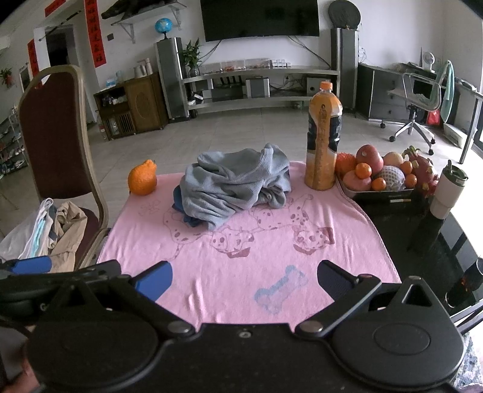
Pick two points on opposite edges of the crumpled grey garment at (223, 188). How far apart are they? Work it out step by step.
True size ≈ 30.5 cm
Edge pixels: (173, 195), (289, 180)
Apparent size = √((289 − 173)² + (195 − 180)²) = 117 px
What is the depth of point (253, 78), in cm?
198.8
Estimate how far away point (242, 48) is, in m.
1.92
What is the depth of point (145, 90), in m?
1.89
